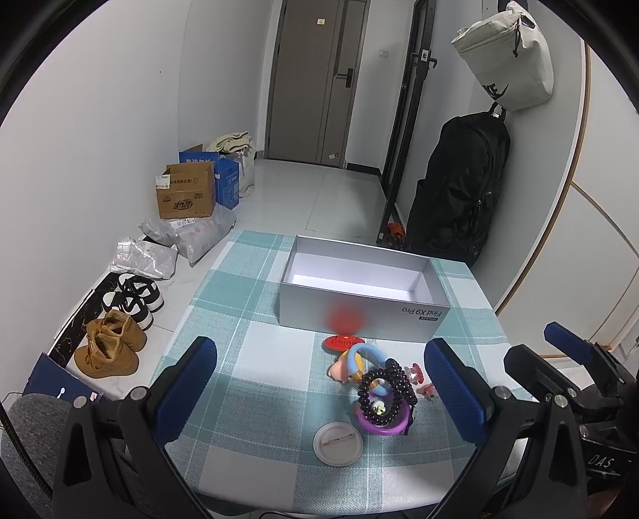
1. Give me the range from the camera to the point at (x=221, y=339).
Approx. 24.0 cm
2. Give the 3D distance separating the point at (x=494, y=273) and the point at (x=263, y=267).
Approx. 52.8 cm
3. Give me the depth of the point at (x=473, y=214).
Approx. 47.7 cm
4. what depth is the point at (x=382, y=365) at
Approx. 23.1 cm
5. What depth does the camera see the point at (x=133, y=151) at?
Approx. 71.1 cm
6. Distance of the point at (x=494, y=273) from the lens?
Approx. 49.0 cm
